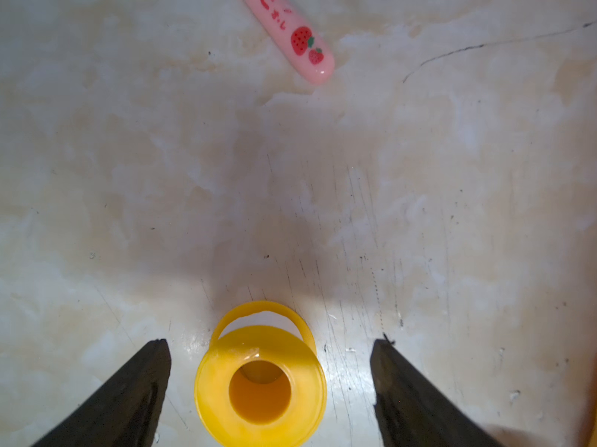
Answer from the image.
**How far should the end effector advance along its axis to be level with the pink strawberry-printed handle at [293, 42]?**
2.7 inches

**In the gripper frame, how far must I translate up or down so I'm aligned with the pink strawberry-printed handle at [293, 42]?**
up by 4.0 inches

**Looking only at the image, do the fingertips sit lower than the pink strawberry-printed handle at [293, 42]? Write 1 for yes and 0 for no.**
1

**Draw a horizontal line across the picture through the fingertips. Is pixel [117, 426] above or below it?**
below

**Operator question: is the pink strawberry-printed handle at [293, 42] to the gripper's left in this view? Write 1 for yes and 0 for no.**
0

